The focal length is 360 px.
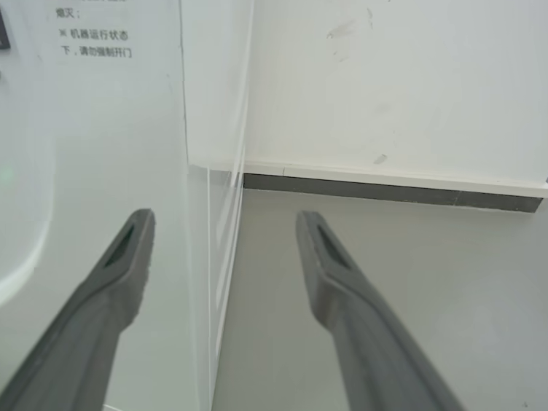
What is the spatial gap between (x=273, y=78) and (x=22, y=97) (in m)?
0.637

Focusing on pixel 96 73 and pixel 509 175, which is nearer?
pixel 96 73

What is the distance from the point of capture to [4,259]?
0.792ft

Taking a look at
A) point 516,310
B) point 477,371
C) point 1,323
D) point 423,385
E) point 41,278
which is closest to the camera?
point 423,385

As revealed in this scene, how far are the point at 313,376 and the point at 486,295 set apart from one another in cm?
37.1

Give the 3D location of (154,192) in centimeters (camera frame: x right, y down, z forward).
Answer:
(-6.2, -0.7, 17.8)

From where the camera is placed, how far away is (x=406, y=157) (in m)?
0.835

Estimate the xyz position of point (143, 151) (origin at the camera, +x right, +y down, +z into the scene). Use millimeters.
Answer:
(-63, -26, 164)

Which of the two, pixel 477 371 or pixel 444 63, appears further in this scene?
pixel 444 63

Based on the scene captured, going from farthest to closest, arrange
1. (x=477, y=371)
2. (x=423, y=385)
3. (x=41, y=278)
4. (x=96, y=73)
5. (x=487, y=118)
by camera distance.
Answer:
(x=487, y=118) → (x=477, y=371) → (x=41, y=278) → (x=96, y=73) → (x=423, y=385)

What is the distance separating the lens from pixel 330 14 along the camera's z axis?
68.1 centimetres

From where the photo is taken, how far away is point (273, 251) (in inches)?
28.97

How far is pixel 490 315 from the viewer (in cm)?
66.2

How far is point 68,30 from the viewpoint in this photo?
0.131m

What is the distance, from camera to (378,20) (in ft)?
2.244

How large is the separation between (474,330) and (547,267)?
263 mm

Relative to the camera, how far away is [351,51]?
0.716 metres

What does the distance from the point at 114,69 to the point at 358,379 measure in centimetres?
14.1

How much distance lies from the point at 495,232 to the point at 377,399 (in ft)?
2.959

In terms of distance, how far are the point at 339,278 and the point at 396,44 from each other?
0.730 metres

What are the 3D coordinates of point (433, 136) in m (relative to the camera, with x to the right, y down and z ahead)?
(0.332, -0.146, 0.806)

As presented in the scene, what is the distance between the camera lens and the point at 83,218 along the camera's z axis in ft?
0.622

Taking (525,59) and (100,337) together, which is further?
(525,59)
